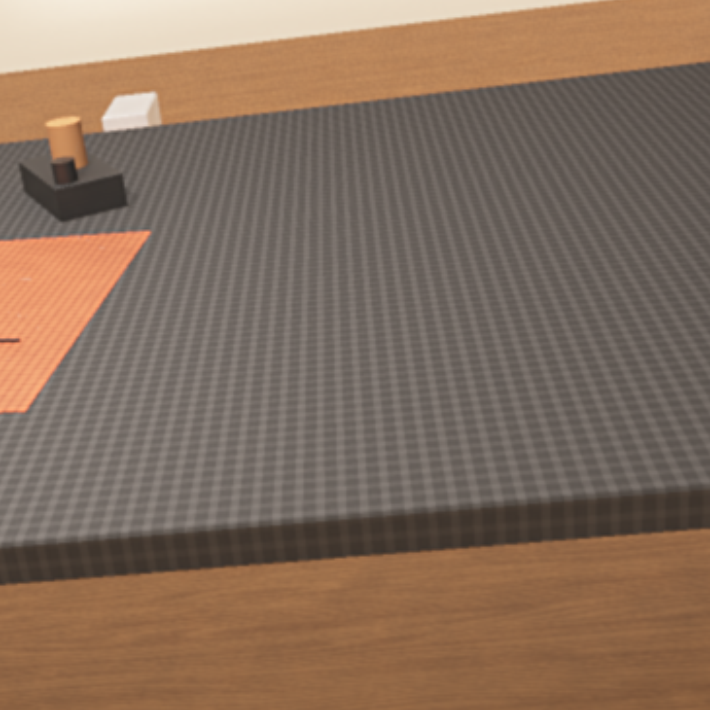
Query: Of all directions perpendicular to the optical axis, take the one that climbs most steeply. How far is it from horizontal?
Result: 66 deg.
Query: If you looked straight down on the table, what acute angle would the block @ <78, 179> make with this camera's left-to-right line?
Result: 61 deg.
